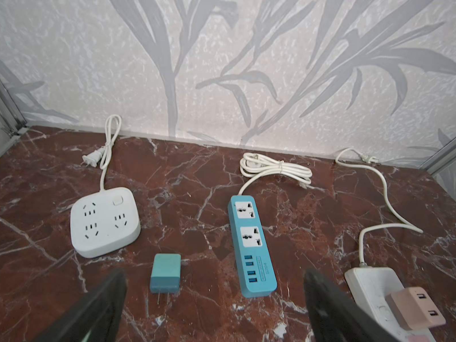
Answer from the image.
is the blue power strip near x=254, y=265 sitting to the right of the fingers? Format: JSON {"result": true}
Someone wants to drag the blue power strip near x=254, y=265 to the teal plug. Do they drag it right or left in the picture? Format: JSON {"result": "left"}
Which way along the image's horizontal axis does the rounded square white socket block near x=106, y=228 need to go to meet the blue power strip near x=254, y=265? Reply with left or right. Format: JSON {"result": "right"}
